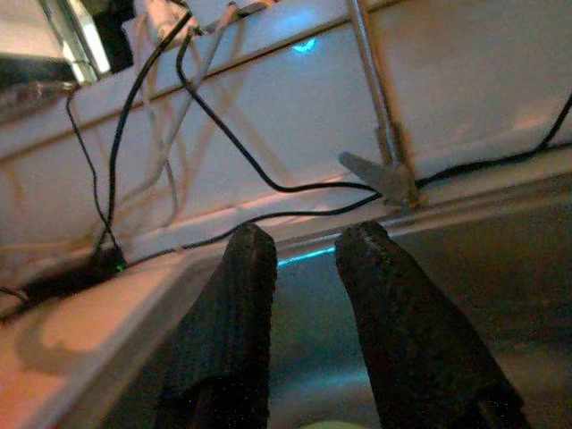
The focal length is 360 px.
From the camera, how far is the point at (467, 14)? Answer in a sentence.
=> Its depth is about 345 mm.
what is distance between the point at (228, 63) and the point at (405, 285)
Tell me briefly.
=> Close to 378 mm.
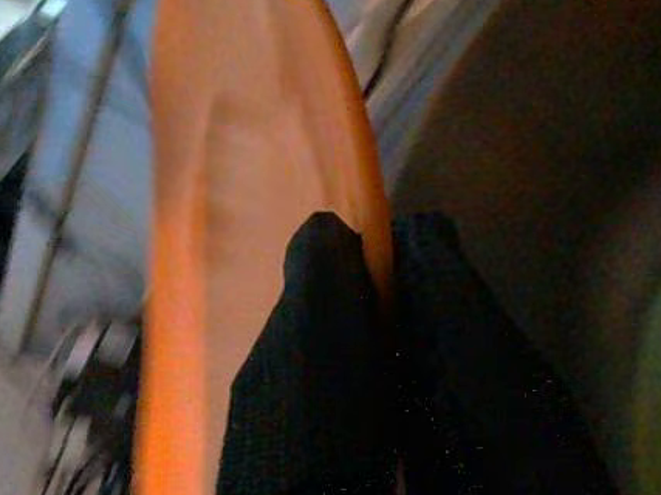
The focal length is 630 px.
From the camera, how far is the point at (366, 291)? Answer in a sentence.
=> Its depth is about 79 mm.
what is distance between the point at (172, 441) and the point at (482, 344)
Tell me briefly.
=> Close to 195 mm.
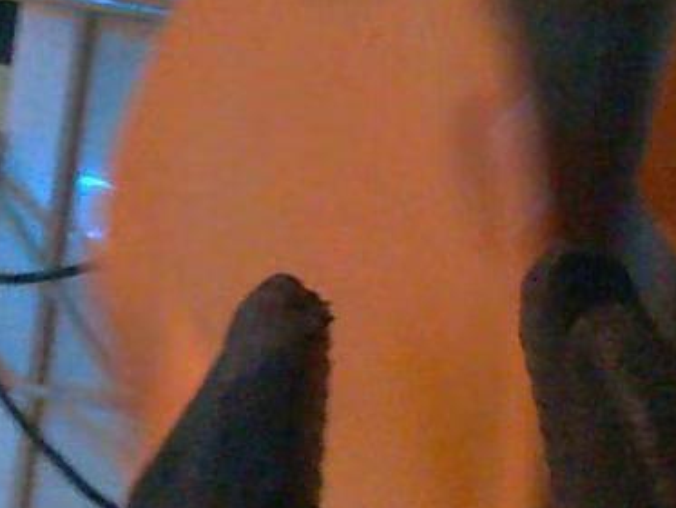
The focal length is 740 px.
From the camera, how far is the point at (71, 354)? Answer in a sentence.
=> Its depth is about 492 mm.
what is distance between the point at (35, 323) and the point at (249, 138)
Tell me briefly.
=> Close to 314 mm.
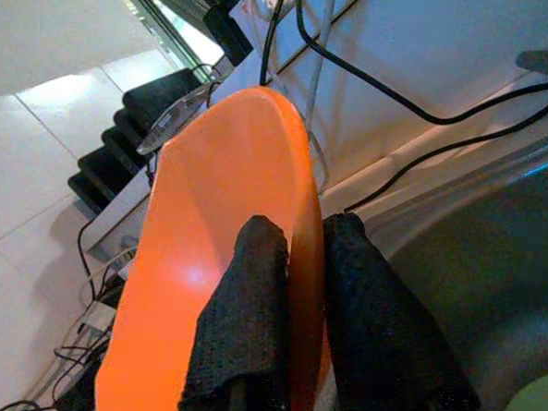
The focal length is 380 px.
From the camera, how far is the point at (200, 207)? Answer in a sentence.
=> Its depth is about 222 mm.
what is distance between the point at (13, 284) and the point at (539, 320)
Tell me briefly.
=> Close to 848 mm.
